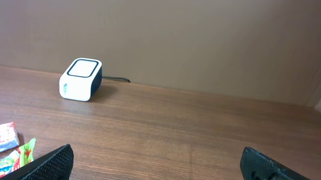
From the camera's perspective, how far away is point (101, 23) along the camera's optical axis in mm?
558

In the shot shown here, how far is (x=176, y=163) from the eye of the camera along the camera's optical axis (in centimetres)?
32.2

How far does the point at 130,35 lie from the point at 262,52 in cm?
43.3

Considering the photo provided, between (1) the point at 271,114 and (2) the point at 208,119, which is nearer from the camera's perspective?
(2) the point at 208,119

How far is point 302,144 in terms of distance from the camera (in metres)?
0.423

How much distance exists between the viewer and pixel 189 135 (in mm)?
402

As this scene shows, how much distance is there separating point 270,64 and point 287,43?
77mm

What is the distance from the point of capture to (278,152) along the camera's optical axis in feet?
1.279

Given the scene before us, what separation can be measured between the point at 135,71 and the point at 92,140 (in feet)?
1.063

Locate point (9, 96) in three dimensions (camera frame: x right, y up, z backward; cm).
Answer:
(-41.0, -1.7, -46.0)

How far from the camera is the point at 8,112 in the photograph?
0.397 m

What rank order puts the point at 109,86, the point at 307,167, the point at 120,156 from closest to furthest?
the point at 120,156, the point at 307,167, the point at 109,86

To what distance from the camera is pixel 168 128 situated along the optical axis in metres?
0.418

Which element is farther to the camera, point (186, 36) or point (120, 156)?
point (186, 36)

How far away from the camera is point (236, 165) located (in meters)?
0.336

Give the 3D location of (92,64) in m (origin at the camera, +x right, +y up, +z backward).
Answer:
(-0.204, 0.077, -0.520)

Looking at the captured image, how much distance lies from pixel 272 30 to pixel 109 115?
1.777 feet
